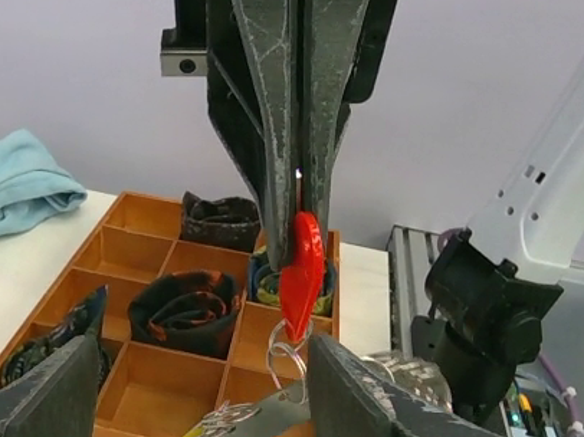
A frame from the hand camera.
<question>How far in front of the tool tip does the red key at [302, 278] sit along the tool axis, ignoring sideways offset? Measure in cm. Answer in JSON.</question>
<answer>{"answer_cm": 1.5}</answer>
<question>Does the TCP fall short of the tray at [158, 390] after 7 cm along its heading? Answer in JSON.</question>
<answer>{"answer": true}</answer>
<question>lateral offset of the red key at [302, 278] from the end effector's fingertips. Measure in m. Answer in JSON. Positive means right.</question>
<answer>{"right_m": 0.027}</answer>
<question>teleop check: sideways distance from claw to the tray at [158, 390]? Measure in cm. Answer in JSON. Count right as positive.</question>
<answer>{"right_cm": -4.0}</answer>
